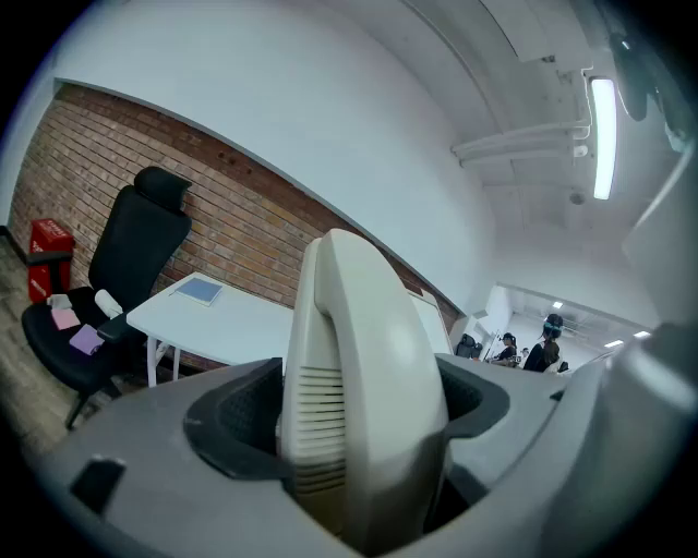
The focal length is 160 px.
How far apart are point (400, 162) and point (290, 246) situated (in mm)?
998

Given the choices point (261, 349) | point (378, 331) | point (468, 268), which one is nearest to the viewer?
point (378, 331)

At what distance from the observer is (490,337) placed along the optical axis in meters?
3.401

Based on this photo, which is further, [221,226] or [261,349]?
[221,226]

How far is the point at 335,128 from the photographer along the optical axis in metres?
0.776

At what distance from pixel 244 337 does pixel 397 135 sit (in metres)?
1.551

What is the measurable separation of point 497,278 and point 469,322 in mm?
884

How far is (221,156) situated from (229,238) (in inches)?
18.70

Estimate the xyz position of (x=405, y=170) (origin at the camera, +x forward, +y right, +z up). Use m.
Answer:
(1.082, 0.411, 0.815)

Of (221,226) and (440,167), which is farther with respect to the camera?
(440,167)

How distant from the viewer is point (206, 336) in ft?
1.299

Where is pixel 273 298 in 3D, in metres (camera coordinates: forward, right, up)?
(0.979, -0.489, -0.126)

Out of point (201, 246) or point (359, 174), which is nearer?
point (201, 246)

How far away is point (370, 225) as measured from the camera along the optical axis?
104.4cm

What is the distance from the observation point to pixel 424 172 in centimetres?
118.3

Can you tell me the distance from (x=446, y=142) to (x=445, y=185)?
1.645ft

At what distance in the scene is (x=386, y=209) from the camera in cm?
108.0

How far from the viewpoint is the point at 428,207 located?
1282mm

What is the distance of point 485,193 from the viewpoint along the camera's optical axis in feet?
5.969

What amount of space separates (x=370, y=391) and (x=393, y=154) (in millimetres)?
1363

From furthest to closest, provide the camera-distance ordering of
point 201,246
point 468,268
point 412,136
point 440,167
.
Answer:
point 468,268
point 440,167
point 412,136
point 201,246

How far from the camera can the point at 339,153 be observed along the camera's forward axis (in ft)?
2.727

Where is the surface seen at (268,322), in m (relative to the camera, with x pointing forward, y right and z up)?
(0.735, -0.396, -0.213)
